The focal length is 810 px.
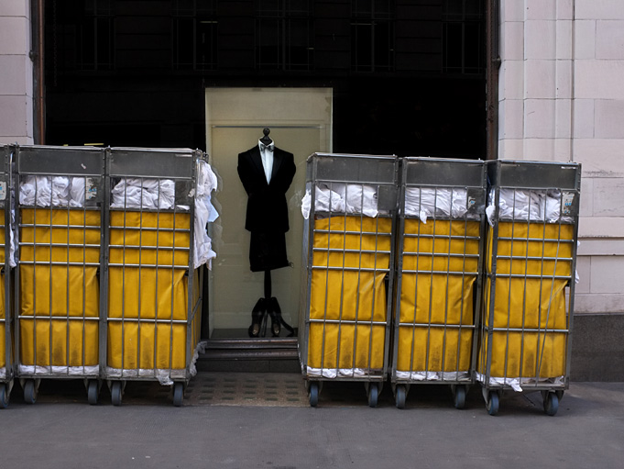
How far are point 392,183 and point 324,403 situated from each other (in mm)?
2202

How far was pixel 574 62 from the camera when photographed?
898 cm

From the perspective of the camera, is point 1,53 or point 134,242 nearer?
point 134,242

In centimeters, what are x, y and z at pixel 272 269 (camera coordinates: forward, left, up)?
(955, 46, -41)

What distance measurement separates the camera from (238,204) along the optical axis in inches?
383

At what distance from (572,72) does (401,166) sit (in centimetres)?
284

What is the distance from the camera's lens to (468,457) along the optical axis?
246 inches

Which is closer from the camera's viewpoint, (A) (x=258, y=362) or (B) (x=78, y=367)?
(B) (x=78, y=367)

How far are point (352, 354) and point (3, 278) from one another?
10.5ft

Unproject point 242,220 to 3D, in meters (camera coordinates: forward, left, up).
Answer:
(9.73, 0.84, 0.16)

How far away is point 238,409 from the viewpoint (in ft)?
24.5

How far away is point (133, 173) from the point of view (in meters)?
7.16

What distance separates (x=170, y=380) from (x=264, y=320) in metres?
2.43

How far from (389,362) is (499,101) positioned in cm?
346

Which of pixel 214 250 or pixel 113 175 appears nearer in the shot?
pixel 113 175

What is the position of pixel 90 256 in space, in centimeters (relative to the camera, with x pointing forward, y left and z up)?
(722, 198, -20)

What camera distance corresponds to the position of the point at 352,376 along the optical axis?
745 centimetres

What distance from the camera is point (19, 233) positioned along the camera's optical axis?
7189 millimetres

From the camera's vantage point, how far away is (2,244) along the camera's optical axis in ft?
23.3

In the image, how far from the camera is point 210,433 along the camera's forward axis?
6.67 metres

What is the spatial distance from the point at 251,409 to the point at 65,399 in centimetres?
176
